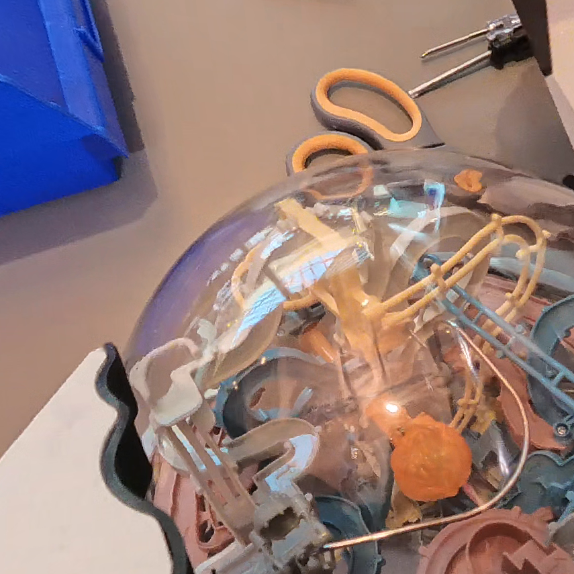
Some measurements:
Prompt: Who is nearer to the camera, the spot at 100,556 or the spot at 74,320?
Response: The spot at 100,556

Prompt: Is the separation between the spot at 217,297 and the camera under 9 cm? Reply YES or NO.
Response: NO

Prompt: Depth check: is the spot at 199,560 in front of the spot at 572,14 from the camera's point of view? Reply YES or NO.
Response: YES

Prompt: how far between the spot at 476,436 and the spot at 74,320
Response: Approx. 27.6 cm

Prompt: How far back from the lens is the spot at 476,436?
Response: Approx. 12.2 cm

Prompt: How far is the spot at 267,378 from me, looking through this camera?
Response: Approx. 14.0 cm

